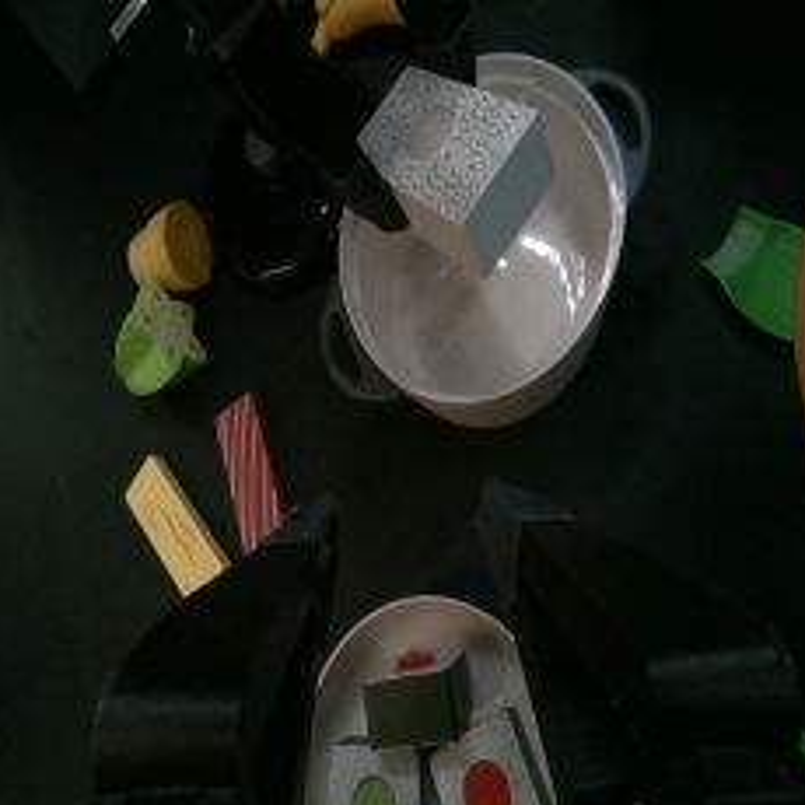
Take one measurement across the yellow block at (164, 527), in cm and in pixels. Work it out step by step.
True size ≈ 3.0 cm
Edges: (149, 538), (193, 509)
Apparent size = √((193 - 149)² + (538 - 509)²) = 53 px
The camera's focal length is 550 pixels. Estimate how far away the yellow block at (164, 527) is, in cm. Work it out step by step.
Distance from the camera = focal length · true size / apparent size = 550 · 3.0 / 53 = 31.1 cm
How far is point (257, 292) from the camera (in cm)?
33.2
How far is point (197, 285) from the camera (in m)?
0.330
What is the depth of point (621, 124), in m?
0.238
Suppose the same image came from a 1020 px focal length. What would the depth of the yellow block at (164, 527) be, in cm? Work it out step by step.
Distance from the camera = focal length · true size / apparent size = 1020 · 3.0 / 53 = 57.7 cm
